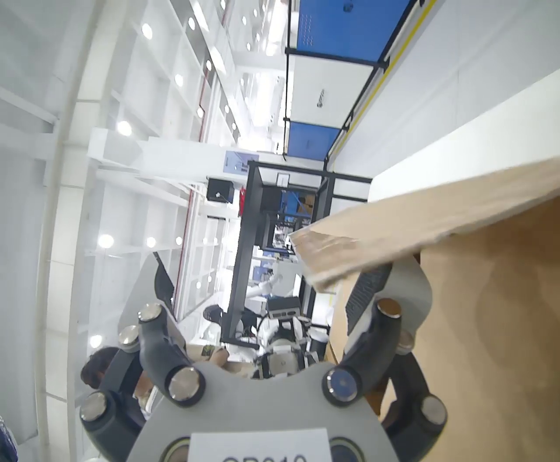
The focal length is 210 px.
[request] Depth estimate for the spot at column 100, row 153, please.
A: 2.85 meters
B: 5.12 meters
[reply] A
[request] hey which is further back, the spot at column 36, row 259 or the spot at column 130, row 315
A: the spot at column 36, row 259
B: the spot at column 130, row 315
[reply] A
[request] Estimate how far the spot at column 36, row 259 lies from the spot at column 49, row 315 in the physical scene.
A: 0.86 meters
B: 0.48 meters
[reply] A
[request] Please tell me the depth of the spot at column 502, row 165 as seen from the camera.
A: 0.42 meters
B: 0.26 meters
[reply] B
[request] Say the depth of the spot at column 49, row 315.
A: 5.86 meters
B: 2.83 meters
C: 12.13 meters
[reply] B
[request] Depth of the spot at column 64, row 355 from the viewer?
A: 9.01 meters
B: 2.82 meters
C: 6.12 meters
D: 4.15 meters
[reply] B
